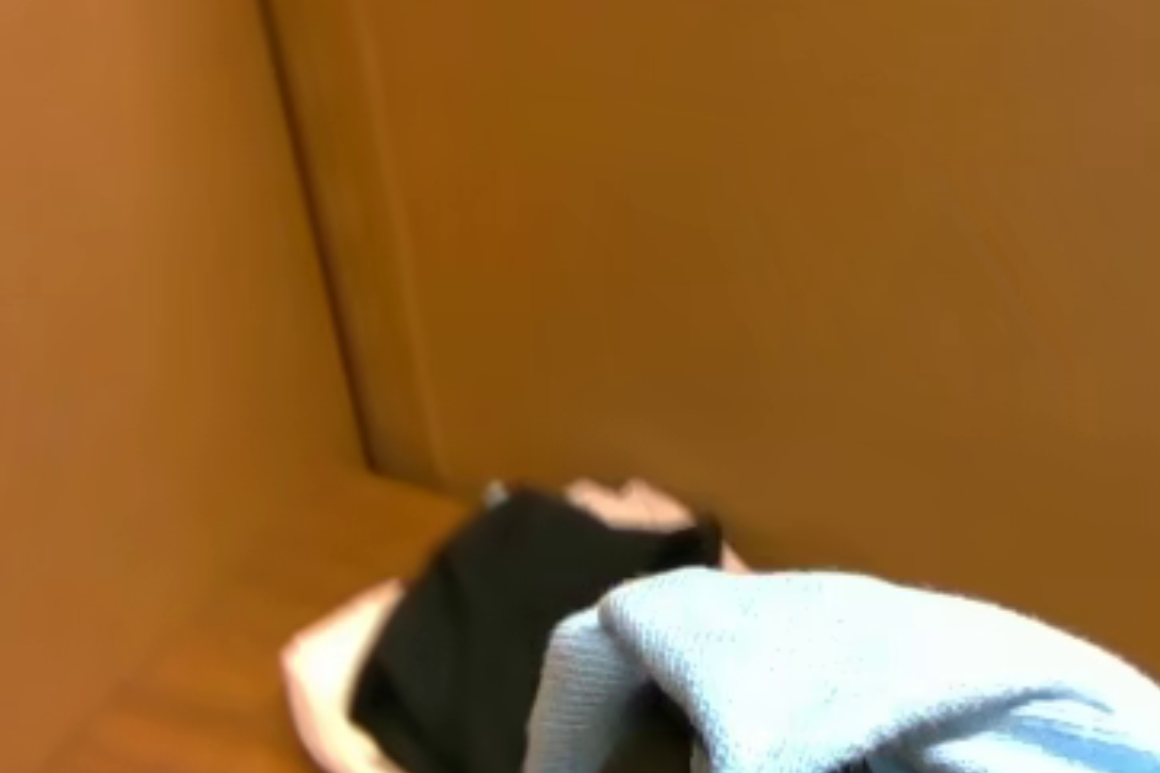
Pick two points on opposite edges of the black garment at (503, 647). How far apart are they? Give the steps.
Actual size ≈ 20.3 cm
Edge pixels: (406, 767), (603, 524)
Size in pixels = √((603 - 406)² + (767 - 524)²) = 313 px
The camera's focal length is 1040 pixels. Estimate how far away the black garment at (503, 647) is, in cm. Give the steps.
Distance = focal length × actual size / size in pixels = 1040 × 20.3 / 313 = 67.5 cm
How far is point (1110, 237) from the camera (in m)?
0.586
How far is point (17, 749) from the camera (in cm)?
67.2
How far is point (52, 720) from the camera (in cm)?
69.2
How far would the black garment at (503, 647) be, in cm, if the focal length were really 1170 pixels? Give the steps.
Distance = focal length × actual size / size in pixels = 1170 × 20.3 / 313 = 75.9 cm
